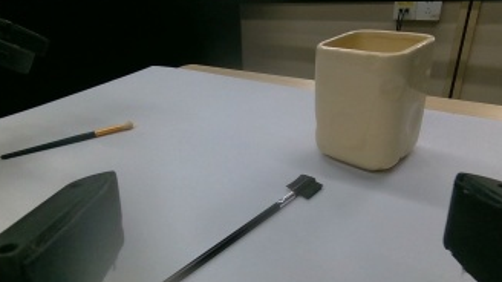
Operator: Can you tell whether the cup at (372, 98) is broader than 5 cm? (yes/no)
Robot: yes
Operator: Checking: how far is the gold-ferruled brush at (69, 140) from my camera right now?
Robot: approximately 42.5 cm
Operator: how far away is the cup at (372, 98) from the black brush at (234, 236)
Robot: approximately 15.5 cm
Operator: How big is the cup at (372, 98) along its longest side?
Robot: approximately 13.8 cm
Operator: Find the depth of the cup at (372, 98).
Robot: approximately 26.9 cm
